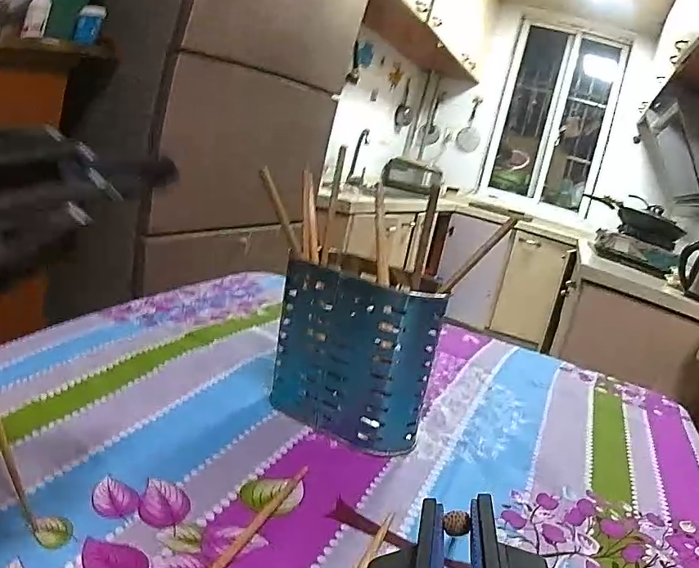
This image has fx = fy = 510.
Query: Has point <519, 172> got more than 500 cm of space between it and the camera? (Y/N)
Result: N
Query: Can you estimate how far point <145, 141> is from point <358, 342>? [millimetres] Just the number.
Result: 717
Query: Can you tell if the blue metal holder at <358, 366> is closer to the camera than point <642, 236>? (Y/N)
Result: Y
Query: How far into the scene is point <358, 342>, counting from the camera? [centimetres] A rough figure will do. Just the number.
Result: 39
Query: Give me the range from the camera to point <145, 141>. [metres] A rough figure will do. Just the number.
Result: 0.89
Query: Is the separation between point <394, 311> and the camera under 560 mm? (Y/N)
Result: Y
